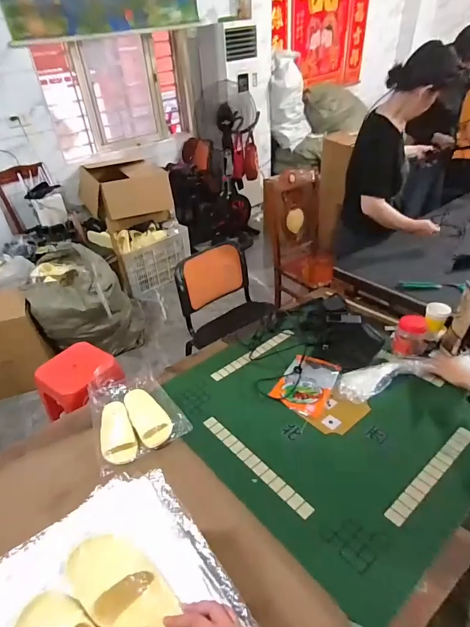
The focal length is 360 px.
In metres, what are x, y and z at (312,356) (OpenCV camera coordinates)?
(0.281, 0.166, 1.332)

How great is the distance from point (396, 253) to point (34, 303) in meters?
2.127

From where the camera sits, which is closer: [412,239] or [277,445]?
[277,445]

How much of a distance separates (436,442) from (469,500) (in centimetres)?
19.0

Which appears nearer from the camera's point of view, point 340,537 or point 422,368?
point 340,537

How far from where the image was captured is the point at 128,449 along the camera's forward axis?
3.399 feet

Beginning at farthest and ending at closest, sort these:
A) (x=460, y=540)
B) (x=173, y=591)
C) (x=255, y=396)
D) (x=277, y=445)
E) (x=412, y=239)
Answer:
(x=412, y=239)
(x=255, y=396)
(x=277, y=445)
(x=460, y=540)
(x=173, y=591)

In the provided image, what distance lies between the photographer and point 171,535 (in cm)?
57.2

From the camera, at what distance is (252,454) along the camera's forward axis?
39.98 inches

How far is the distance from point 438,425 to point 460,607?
46.5 cm

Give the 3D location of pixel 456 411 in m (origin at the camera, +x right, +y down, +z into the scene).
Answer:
(0.691, 0.315, 1.148)

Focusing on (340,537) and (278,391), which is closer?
(340,537)

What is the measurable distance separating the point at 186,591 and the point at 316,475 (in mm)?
540

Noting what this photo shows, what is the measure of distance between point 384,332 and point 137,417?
1074 mm

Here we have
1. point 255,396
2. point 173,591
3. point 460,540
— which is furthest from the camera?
point 255,396

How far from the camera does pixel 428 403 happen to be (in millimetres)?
1201

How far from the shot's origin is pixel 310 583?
0.720 meters

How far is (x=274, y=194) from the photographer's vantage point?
2748mm

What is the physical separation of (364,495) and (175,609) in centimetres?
60.6

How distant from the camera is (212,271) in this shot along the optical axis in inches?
80.04

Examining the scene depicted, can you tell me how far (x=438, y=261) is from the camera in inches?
74.49

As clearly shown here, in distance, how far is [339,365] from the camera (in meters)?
1.279

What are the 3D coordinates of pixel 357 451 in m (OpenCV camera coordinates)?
(0.356, 0.410, 1.045)
